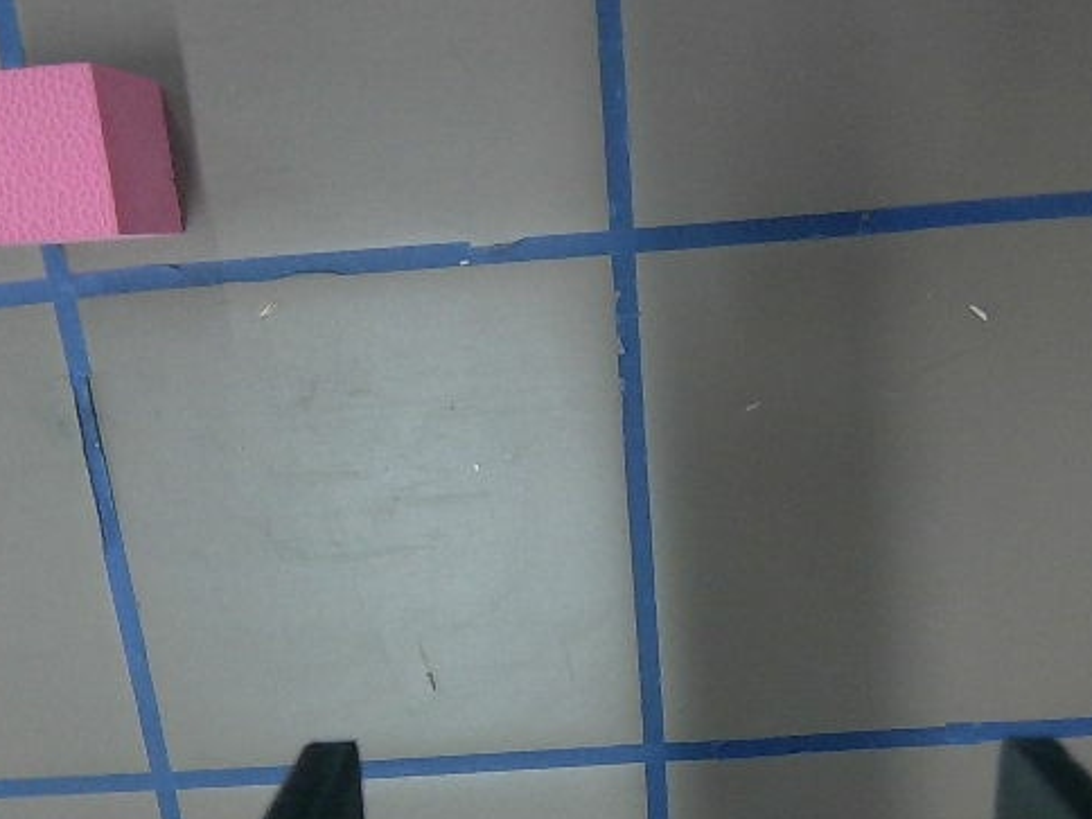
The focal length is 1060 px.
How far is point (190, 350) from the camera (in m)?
0.446
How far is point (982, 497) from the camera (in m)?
0.458
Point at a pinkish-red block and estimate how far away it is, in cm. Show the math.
Location: (55, 150)
Edges: (47, 65), (62, 240)
Span in pixels = sqrt((62 - 47)**2 + (240 - 65)**2) = 176 px
True span ~ 5.9 cm
Distance = focal length * true span / span in pixels = 1060 * 5.9 / 176 = 35.5 cm
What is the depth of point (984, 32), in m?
0.405
